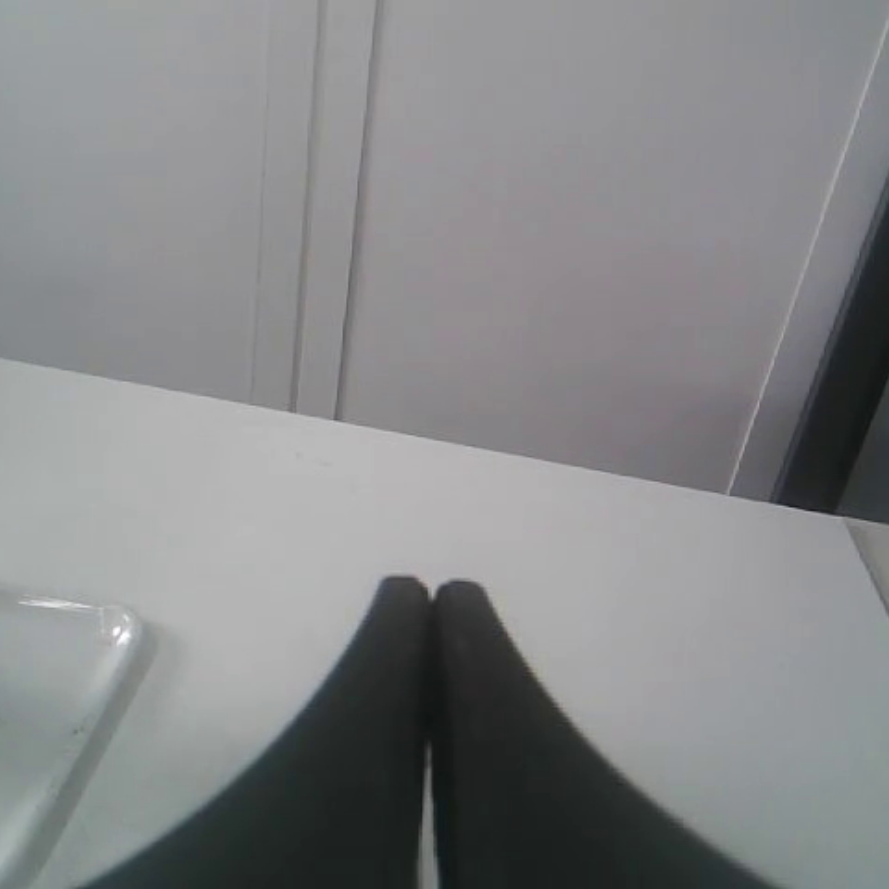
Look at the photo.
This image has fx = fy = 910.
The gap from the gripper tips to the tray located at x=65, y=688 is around 17.1 inches.
